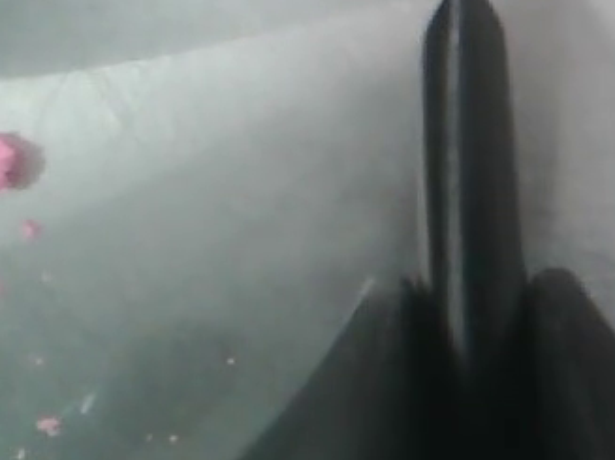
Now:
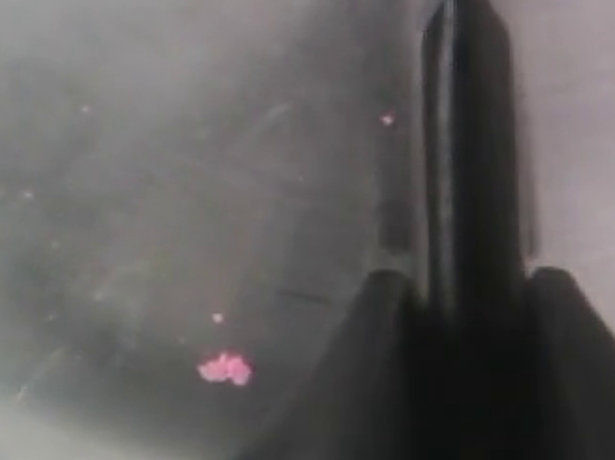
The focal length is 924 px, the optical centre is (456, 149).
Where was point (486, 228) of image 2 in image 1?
moved
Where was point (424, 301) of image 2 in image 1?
on the gripper
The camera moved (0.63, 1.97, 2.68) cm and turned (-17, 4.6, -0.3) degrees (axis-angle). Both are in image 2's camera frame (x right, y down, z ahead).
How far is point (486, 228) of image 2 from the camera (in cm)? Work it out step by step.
Same point in image 1: it moved, so can't triangulate
Estimated depth: about 11.4 cm
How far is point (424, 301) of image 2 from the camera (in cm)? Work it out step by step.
Same point in image 1: it moves with the camera, so can't triangulate
Estimated depth: about 11.1 cm
